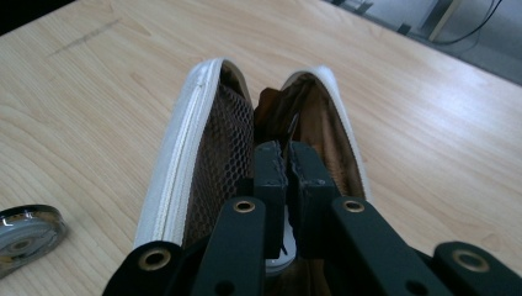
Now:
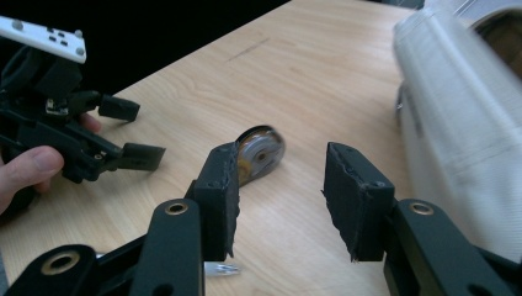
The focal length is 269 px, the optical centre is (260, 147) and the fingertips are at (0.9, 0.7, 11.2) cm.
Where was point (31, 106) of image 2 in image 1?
out of view
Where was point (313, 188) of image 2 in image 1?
[102, 274]
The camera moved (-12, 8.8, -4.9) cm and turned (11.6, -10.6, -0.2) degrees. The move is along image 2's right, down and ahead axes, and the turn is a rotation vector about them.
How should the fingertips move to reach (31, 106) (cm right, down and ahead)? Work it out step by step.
Match in image 1: out of view, so can't triangulate
Depth by eye ≈ 20.4 cm
Right of the camera ≈ -17.6 cm
Down from the camera ≈ -3.1 cm
Offset = (right, down, depth) - fingertips = (-17.6, -3.1, 20.4) - (0.9, 0.7, 11.2) = (-18.5, -3.8, 9.2) cm
Would closing now pinch that exact spot? no
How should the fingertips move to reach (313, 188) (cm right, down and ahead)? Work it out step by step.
Match in image 1: (102, 274)
Lens distortion: small
Without the rotation = (102, 274) rotated by (-11.6, 10.6, 0.2) degrees = (148, 332)
Parallax in x = 148 - 313 = -165 px
Pixels from centre = 148 - 260 = -112 px
Depth = (focal length × move right - pixels from centre × move ahead) / parallax = (269 × (-12) - (-112) × (-4.9)) / (-165) = (-3228 - 548.8) / (-165) = -3776.8 / (-165) = 22.9 cm
Right of the camera = (x - centre x) × depth / focal length = (313 - 260) × 22.9 / 269 = 4.5 cm
Down from the camera = (y - centre y) × depth / focal length = (188 - 147) × 22.9 / 269 = 3.5 cm
Offset = (right, down, depth) - fingertips = (4.5, 3.5, 22.9) - (0.9, 0.7, 11.2) = (3.6, 2.8, 11.7) cm
Would closing now pinch that exact spot? no
